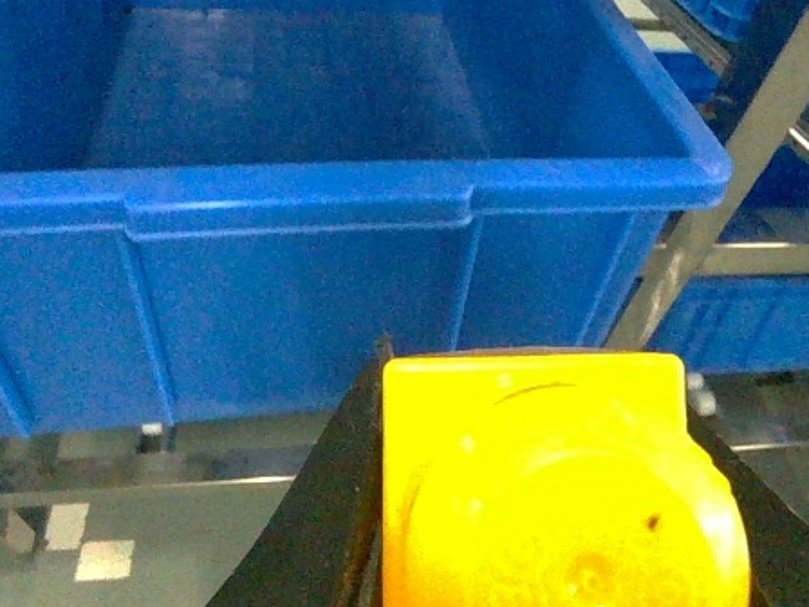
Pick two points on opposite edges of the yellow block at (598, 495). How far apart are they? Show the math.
True size ~ 3.2 cm
Opposite edges: (383, 495), (734, 495)
Size in pixels = 734 - 383 = 351 px
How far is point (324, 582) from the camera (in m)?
0.063
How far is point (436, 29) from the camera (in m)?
0.705
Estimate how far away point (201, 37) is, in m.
0.662
